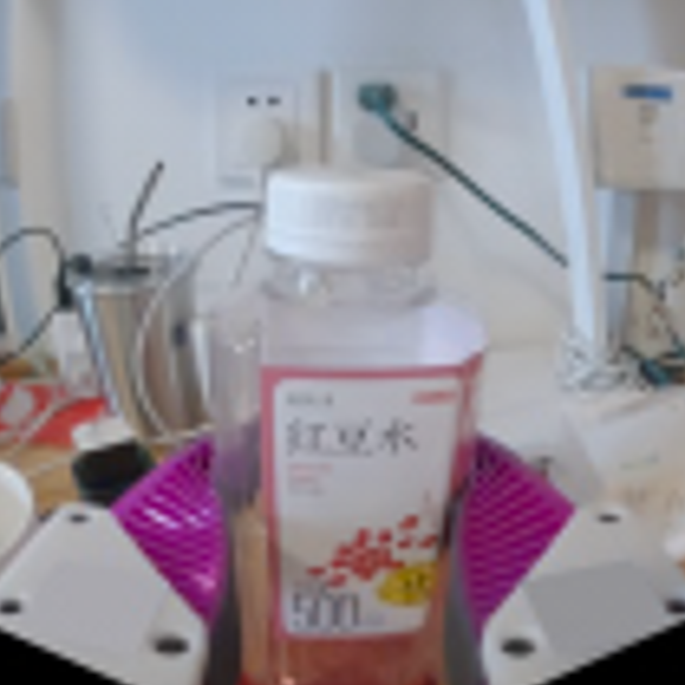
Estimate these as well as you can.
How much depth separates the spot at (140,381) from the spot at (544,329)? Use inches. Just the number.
4.6
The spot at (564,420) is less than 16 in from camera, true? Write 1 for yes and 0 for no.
1
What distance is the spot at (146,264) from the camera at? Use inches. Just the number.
13.3
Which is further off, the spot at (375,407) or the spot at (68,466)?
spot at (68,466)
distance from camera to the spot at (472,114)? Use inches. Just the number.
14.9
